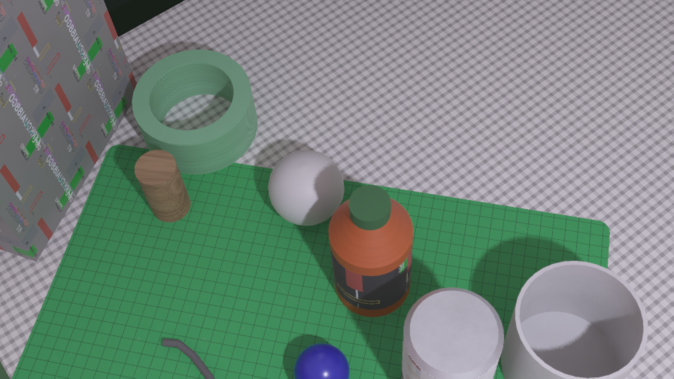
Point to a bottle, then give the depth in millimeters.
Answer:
[371,252], 625 millimeters

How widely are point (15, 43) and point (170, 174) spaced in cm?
15.8

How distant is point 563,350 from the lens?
0.68 m

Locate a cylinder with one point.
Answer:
[162, 185]

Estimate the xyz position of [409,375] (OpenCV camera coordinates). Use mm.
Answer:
(50, 128, 597)

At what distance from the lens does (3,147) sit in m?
0.66

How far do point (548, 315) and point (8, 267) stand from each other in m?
0.46

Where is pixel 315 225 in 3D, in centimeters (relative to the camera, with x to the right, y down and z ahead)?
(-1.9, 3.1, 75.5)

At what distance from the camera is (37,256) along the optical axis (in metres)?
0.75

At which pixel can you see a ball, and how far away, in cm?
[306,187], 70.5 cm

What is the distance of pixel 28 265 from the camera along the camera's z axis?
750 millimetres

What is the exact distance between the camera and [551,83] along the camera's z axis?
2.698 feet

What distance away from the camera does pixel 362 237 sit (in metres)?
0.62

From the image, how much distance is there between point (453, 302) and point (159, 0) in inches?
26.97

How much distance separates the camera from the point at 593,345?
0.68 meters

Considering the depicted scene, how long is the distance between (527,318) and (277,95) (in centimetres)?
31.5

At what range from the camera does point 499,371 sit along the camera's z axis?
0.68 meters

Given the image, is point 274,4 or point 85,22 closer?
point 85,22

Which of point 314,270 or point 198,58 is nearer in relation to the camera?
point 314,270

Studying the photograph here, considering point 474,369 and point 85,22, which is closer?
point 474,369
